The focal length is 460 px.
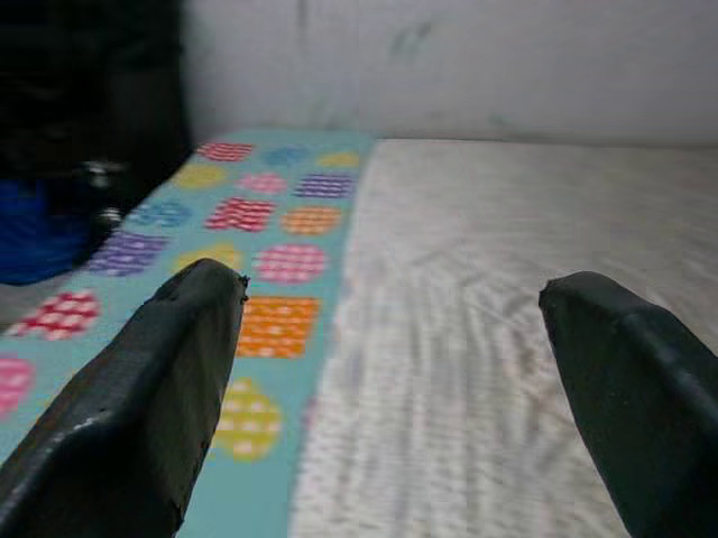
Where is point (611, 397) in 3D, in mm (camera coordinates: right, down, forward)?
(43, 22, 78)

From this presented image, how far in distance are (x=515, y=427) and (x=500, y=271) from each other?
1.101 feet

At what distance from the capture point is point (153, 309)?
0.073 meters

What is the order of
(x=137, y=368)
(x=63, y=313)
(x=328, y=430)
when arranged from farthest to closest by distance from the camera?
(x=63, y=313)
(x=328, y=430)
(x=137, y=368)

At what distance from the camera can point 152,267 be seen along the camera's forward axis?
32.77 inches

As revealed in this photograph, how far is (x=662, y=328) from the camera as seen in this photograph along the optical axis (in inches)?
2.82

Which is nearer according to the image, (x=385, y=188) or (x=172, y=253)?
(x=172, y=253)

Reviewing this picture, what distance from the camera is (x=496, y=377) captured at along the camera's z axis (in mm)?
613

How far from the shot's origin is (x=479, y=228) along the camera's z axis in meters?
0.948

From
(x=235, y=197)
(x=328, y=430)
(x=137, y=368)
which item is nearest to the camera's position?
(x=137, y=368)

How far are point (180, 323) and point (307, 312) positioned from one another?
66.2 cm

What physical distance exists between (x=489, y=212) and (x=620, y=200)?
329 millimetres

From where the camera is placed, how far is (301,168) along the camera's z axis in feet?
3.929

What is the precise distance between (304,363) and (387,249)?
0.327 m

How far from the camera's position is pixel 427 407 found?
22.47 inches

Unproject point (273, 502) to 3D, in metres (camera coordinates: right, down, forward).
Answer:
(-0.088, 0.240, 0.469)

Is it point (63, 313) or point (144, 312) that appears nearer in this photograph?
point (144, 312)

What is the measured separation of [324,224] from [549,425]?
1.900 feet

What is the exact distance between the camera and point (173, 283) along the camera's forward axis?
82 mm

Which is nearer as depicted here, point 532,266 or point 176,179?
point 532,266

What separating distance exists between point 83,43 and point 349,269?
790mm

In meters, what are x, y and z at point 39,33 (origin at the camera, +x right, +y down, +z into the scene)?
(-0.697, -0.510, 1.003)

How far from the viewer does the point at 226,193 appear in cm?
107.4
